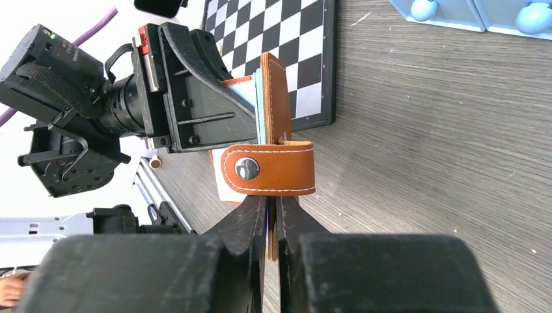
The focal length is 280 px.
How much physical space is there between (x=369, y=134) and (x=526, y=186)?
0.127 meters

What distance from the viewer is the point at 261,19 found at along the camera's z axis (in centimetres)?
41.3

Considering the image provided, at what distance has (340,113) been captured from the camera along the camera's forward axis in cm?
31.1

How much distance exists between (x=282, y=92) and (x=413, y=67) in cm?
18.4

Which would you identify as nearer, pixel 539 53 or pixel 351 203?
pixel 539 53

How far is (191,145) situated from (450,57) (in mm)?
230

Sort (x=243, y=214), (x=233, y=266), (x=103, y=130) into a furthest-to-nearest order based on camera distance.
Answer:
1. (x=103, y=130)
2. (x=243, y=214)
3. (x=233, y=266)

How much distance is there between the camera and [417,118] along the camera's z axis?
250 millimetres

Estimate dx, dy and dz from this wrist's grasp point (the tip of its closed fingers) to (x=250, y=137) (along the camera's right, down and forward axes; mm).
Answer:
(-17, -31, 55)

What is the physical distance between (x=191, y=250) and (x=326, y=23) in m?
0.334

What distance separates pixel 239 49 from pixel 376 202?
316 mm

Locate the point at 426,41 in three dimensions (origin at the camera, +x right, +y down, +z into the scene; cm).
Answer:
(13.6, -10.6, 25.6)

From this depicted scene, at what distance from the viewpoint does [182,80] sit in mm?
221

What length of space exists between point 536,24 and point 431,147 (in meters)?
0.103

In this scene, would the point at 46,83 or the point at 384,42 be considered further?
the point at 384,42

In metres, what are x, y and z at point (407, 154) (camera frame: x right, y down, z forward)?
(0.117, -0.002, 0.251)

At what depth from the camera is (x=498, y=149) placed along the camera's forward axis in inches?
8.04

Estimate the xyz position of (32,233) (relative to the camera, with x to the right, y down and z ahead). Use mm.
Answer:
(-320, 100, 364)

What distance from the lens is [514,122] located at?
0.200 m

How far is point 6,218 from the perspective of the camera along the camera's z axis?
0.362m

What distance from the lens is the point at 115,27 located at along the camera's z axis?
22.90 inches

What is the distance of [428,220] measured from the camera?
230mm

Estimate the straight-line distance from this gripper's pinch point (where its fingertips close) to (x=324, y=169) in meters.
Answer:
0.173

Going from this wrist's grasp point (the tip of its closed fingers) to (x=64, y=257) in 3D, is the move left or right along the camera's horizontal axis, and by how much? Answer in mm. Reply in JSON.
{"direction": "left", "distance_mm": 22}

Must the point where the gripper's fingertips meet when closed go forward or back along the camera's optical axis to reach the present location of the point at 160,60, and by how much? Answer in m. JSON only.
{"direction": "forward", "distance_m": 0.066}

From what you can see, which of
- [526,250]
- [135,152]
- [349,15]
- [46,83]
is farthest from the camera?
[135,152]
